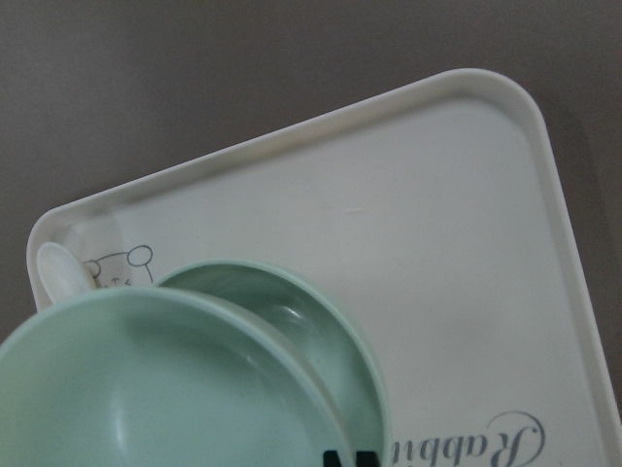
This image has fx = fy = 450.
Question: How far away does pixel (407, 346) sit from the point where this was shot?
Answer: 22 cm

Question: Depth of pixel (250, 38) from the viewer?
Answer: 24 cm

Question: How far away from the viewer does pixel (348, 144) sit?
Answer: 22 cm

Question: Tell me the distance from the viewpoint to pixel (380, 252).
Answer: 22 cm

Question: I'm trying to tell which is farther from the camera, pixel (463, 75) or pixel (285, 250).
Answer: pixel (285, 250)

